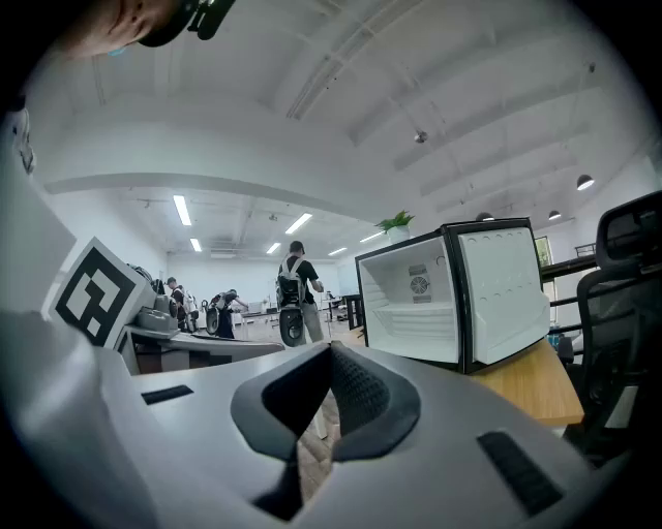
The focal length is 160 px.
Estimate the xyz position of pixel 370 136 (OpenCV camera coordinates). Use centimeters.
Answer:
(70.1, -221.9, 224.0)

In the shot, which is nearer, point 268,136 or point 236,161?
point 236,161

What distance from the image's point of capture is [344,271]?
5.722 m

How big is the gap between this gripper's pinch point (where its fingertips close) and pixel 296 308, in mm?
1708

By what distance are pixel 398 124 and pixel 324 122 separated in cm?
124.2

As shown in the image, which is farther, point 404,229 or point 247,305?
point 247,305

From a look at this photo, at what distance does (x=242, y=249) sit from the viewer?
5.171 metres

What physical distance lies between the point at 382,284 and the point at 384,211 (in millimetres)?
2194

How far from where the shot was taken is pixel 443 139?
6.938ft

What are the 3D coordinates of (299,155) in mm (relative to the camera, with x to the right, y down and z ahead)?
(-388, -1347, 1693)

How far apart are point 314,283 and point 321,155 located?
69.55 inches

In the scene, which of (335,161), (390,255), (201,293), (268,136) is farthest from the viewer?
(201,293)

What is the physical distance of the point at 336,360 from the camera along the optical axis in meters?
0.094

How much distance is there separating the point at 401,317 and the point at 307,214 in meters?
3.212

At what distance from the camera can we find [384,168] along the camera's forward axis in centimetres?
289.8

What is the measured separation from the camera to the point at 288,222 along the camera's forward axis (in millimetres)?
4217

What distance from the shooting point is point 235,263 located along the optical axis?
5104 mm

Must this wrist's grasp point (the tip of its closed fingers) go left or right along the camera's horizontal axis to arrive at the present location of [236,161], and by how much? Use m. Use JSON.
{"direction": "left", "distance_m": 0.909}

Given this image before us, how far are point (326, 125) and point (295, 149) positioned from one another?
0.987 meters

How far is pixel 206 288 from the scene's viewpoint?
4.360m

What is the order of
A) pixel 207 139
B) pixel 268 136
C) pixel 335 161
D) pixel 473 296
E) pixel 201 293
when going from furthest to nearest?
pixel 201 293
pixel 335 161
pixel 268 136
pixel 207 139
pixel 473 296

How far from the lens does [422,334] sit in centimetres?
63.6

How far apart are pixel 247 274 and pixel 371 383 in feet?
19.554

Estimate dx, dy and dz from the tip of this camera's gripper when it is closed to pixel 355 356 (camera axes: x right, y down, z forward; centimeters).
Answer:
(2.1, 0.1, -2.4)

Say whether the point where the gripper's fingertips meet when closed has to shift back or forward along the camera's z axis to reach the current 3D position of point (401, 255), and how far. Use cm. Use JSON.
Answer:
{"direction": "forward", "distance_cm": 51.4}

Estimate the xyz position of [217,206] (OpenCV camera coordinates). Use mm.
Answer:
(-2681, -1367, 3108)

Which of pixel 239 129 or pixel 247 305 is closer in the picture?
pixel 239 129
